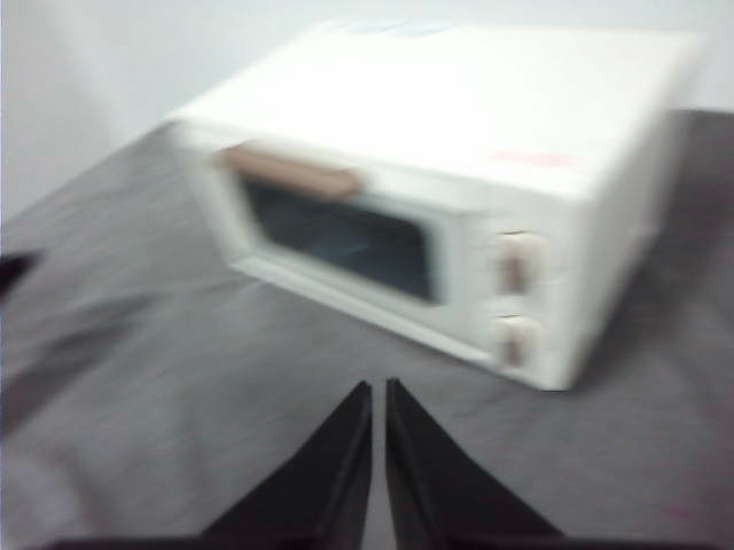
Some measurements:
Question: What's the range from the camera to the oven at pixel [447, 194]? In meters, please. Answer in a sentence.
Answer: The oven at pixel [447, 194] is at a depth of 0.312 meters.

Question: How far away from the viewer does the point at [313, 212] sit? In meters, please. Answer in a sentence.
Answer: The point at [313, 212] appears at a camera distance of 0.430 meters.

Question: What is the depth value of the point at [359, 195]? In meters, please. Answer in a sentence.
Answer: The camera is separated from the point at [359, 195] by 0.361 meters.

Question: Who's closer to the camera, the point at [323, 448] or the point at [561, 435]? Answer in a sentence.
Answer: The nearer to the camera, of the point at [323, 448] and the point at [561, 435], is the point at [323, 448].

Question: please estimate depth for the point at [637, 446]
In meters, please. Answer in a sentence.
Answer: In this image, the depth of the point at [637, 446] is roughly 0.366 meters.

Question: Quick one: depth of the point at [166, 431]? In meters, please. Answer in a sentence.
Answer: In this image, the depth of the point at [166, 431] is roughly 0.450 meters.

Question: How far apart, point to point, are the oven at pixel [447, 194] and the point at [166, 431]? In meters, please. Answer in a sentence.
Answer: The distance from the oven at pixel [447, 194] to the point at [166, 431] is 0.322 meters.

